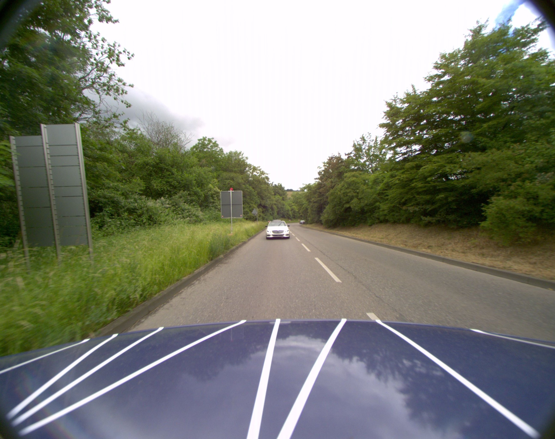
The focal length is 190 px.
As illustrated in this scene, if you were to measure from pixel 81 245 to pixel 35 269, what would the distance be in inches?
74.1

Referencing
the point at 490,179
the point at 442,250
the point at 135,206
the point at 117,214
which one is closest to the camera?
the point at 490,179

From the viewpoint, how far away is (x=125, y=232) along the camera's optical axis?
1217 cm

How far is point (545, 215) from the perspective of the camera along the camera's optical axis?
5619mm

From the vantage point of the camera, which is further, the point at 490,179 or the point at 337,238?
the point at 337,238

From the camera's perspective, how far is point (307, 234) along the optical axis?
20.3 m

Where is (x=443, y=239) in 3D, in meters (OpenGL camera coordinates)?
(7.54, -0.81, -8.92)

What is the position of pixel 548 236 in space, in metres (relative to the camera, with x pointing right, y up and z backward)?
(8.03, -0.44, -5.81)

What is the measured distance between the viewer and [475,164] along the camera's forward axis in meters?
6.21

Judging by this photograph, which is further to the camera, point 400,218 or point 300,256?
point 400,218

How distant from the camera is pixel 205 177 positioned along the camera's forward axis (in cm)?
2615

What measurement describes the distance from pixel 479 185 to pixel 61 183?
12.4 metres

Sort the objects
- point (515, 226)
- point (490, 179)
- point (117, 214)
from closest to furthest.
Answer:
point (515, 226), point (490, 179), point (117, 214)

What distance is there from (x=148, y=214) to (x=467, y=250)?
18337 mm

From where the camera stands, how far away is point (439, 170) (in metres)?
8.08

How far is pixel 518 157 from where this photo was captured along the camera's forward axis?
641 centimetres

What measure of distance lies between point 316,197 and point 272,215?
113ft

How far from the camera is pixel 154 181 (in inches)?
825

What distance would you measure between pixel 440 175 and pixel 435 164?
2.21 ft

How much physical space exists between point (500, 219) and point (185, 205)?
23.6 meters

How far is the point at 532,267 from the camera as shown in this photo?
5113 mm

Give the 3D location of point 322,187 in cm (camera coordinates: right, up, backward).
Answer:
(596, 463, -2653)

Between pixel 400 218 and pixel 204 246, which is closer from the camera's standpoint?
pixel 204 246
